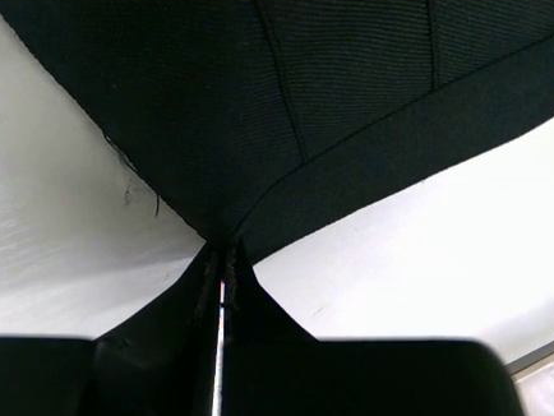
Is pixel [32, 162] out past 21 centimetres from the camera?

No.

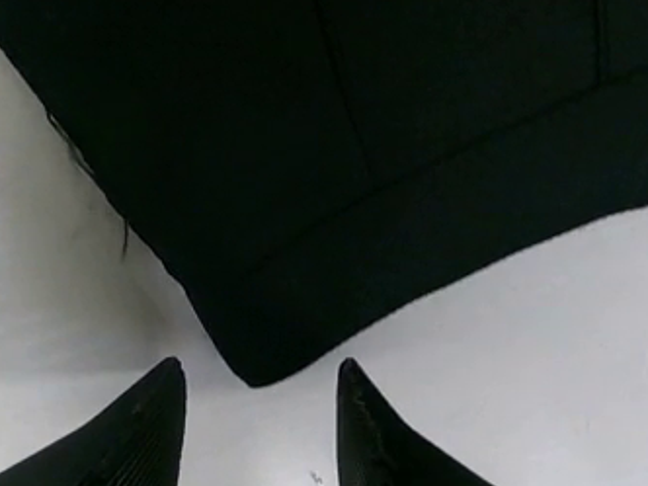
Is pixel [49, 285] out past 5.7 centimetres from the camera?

Yes.

